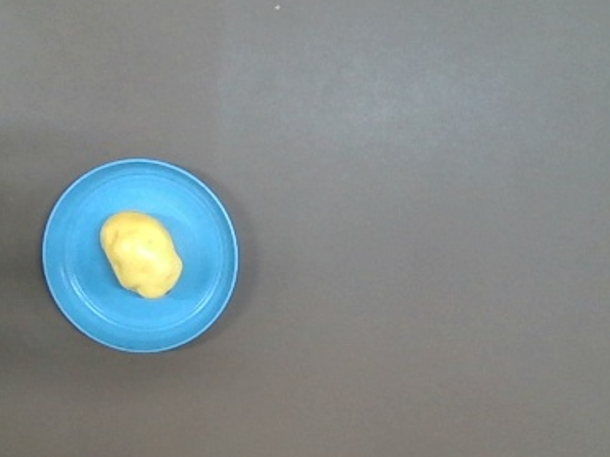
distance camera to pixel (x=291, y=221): 665 millimeters.
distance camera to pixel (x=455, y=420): 696 millimeters.
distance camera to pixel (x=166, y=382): 674 millimeters.
